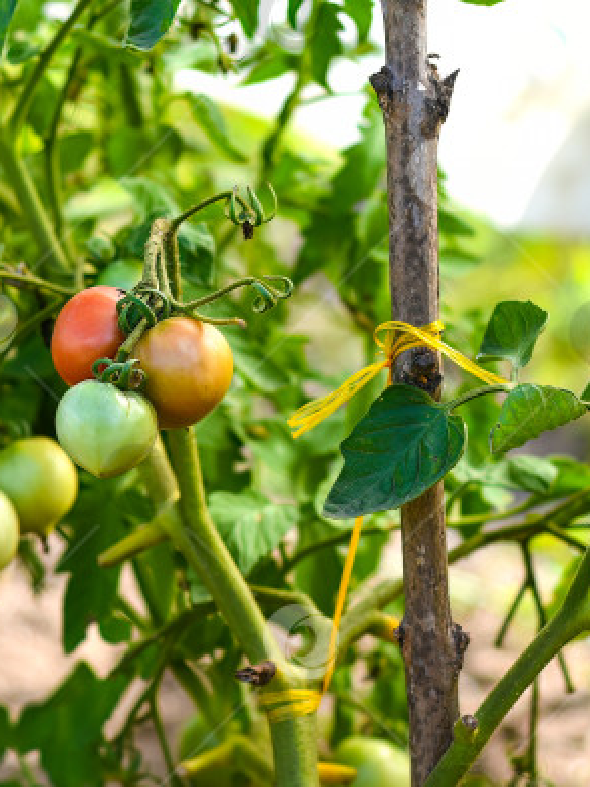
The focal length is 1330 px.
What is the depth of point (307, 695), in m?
0.735
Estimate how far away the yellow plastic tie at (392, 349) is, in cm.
68.5
